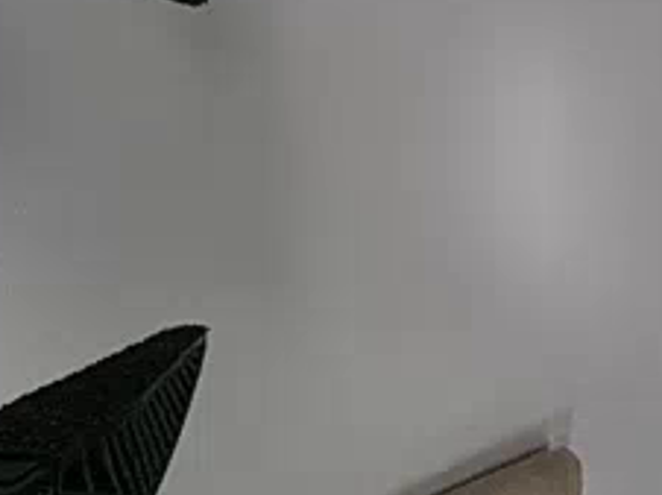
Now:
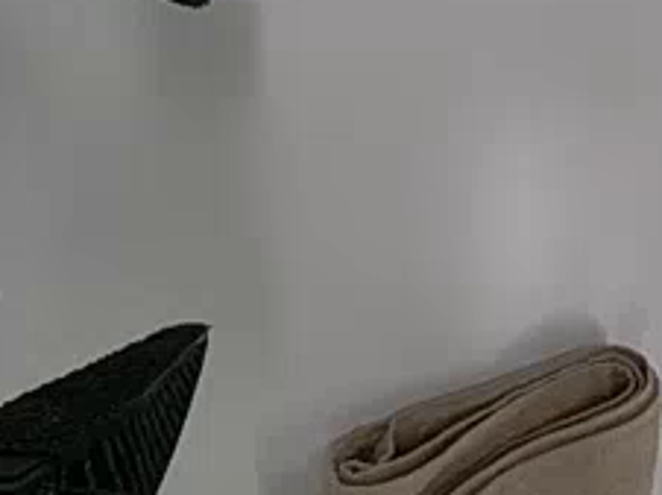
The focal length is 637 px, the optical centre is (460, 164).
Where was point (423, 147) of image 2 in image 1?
[333, 69]
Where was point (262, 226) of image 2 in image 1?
[169, 167]
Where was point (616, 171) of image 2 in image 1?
[556, 74]
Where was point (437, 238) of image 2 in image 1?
[365, 161]
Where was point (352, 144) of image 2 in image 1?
[254, 74]
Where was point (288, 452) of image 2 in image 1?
[242, 381]
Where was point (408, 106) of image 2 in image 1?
[309, 27]
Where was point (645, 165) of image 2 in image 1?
[588, 65]
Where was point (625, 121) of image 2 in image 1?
[559, 20]
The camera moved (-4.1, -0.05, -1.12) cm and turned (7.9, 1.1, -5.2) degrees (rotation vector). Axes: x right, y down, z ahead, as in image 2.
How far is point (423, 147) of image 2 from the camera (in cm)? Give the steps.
Match in image 1: (333, 69)
Lens distortion: small
With the camera's turn undone = (333, 69) rotated by (-7.9, -1.1, 5.2) degrees = (327, 146)
Parallax in x = 327 - 423 = -96 px
Pixels from centre = 327 - 460 = -133 px
Depth = (focal length · move right - pixels from centre · move ahead) / parallax = (637 · (-4.1) - (-133) · (-1.12)) / (-96) = (-2611.7 - 148.96) / (-96) = -2760.66 / (-96) = 28.8 cm
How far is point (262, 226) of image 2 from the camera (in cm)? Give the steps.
Match in image 1: (169, 167)
Lens distortion: small
With the camera's turn undone = (169, 167) rotated by (-7.9, -1.1, 5.2) degrees = (149, 228)
Parallax in x = 149 - 262 = -113 px
Pixels from centre = 149 - 460 = -311 px
Depth = (focal length · move right - pixels from centre · move ahead) / parallax = (637 · (-4.1) - (-311) · (-1.12)) / (-113) = (-2611.7 - 348.32) / (-113) = -2960.02 / (-113) = 26.2 cm
